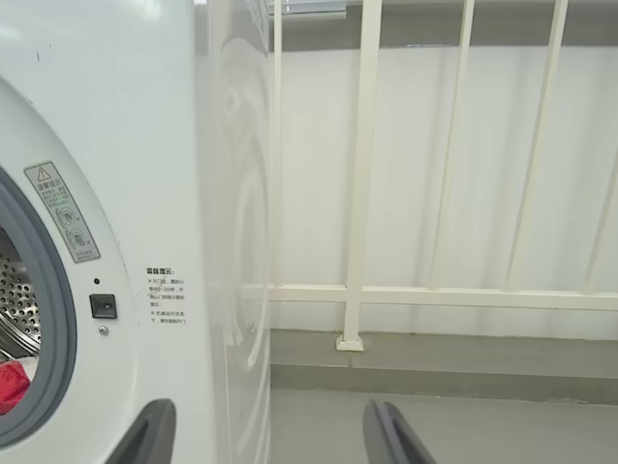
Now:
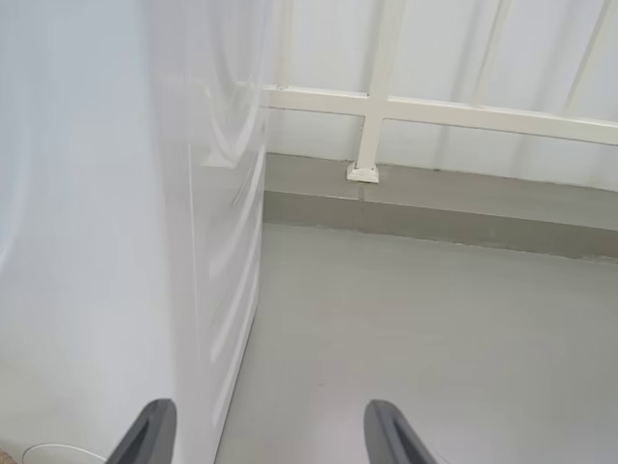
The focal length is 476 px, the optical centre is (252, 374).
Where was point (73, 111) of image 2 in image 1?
[165, 375]
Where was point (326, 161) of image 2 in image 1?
[318, 333]
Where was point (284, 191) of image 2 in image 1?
[286, 363]
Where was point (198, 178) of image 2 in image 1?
[232, 396]
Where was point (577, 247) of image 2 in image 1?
[541, 392]
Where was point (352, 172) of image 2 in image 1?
[340, 344]
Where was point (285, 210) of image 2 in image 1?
[288, 377]
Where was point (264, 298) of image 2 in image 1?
[277, 456]
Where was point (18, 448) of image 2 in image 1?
out of view
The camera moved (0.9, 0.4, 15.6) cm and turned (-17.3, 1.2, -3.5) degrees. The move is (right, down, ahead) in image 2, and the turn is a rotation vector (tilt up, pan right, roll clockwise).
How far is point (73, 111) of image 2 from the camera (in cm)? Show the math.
Match in image 1: (165, 375)
Lens distortion: small
Without the rotation = (165, 375) rotated by (17.3, -1.2, 3.5) degrees = (155, 221)
Shift in y = 221 - 111 = 110 px
Pixels from centre = 221 - 374 = -153 px
Depth = (focal length * move down - pixels from centre * move ahead) / shift = (476 * 0.4 - (-153) * 15.6) / 110 = (190.4 - (-2386.8)) / 110 = 2577.2 / 110 = 23.4 cm
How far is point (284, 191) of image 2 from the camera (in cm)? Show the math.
Match in image 1: (286, 363)
Lens distortion: small
Without the rotation = (286, 363) rotated by (17.3, -1.2, 3.5) degrees = (283, 216)
Shift in y = 216 - 191 = 25 px
Pixels from centre = 216 - 374 = -158 px
Depth = (focal length * move down - pixels from centre * move ahead) / shift = (476 * 0.4 - (-158) * 15.6) / 25 = (190.4 - (-2464.8)) / 25 = 2655.2 / 25 = 106.2 cm
